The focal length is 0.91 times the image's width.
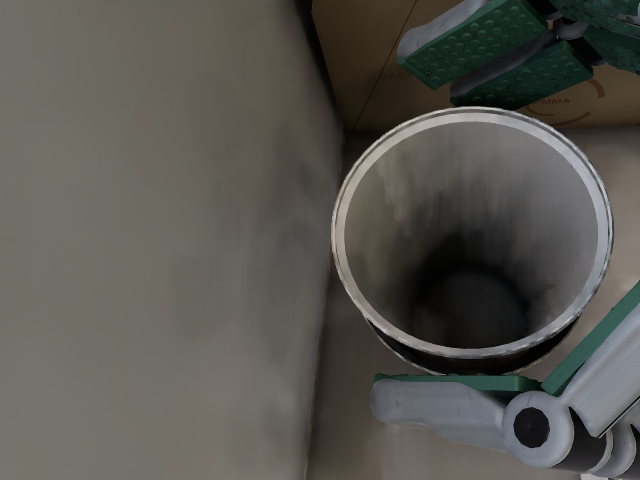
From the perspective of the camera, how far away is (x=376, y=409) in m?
0.161

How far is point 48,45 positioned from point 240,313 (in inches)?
5.20

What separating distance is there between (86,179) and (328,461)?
0.240 metres

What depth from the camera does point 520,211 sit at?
23.9cm

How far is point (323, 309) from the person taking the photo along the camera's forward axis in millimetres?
360

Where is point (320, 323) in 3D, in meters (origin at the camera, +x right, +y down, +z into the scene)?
(0.000, 0.051, 0.355)

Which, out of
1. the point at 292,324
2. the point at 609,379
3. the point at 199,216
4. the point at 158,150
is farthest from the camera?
the point at 292,324

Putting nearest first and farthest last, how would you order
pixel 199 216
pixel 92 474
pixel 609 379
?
1. pixel 609 379
2. pixel 92 474
3. pixel 199 216

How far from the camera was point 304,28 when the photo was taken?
31.2 centimetres

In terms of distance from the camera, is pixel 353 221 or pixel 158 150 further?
pixel 353 221

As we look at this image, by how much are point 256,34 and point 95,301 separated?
5.75 inches

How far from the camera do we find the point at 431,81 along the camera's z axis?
21.0cm

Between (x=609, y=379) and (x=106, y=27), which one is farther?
(x=106, y=27)

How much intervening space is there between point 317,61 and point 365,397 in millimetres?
196

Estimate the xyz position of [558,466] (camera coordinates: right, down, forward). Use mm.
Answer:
(50, 48, 124)

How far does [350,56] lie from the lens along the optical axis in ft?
1.068

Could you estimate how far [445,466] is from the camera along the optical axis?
0.313m

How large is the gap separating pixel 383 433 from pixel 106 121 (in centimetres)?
24.2

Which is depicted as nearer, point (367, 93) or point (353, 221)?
point (353, 221)

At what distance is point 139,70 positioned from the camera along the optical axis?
16.3 cm

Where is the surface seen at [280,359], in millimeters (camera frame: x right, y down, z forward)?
(-19, 58, 284)

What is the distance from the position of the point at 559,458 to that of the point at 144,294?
114mm

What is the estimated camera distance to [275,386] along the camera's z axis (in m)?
0.278
